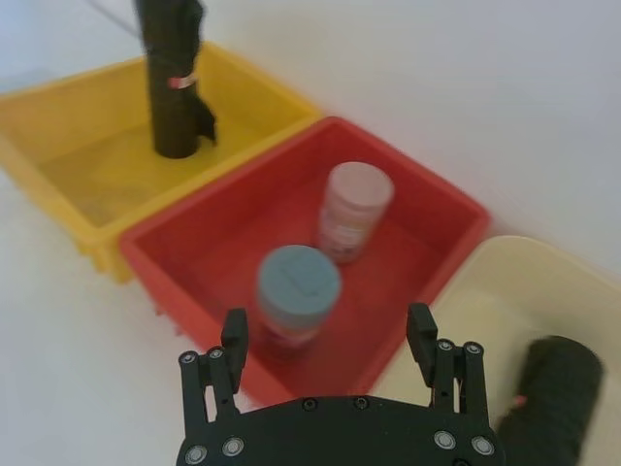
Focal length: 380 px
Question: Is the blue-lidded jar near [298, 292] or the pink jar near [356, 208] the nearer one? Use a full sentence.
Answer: The blue-lidded jar near [298, 292] and the pink jar near [356, 208] differ in depth, and the closer of them is the blue-lidded jar.

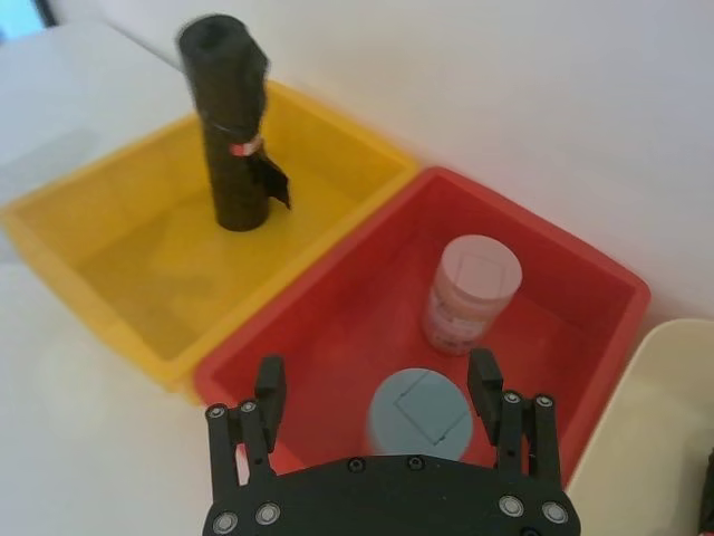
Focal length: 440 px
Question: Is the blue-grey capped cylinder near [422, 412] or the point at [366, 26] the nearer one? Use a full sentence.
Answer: The blue-grey capped cylinder near [422, 412] and the point at [366, 26] differ in depth, and the closer of them is the blue-grey capped cylinder near [422, 412].

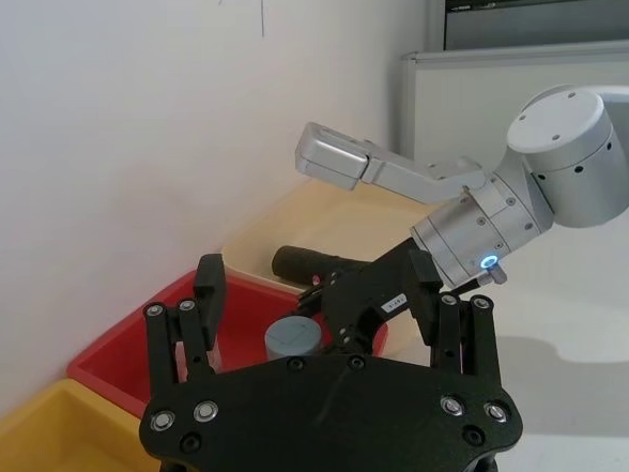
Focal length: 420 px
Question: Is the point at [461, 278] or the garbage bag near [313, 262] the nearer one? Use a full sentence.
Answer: The point at [461, 278] and the garbage bag near [313, 262] differ in depth, and the closer of them is the point at [461, 278].

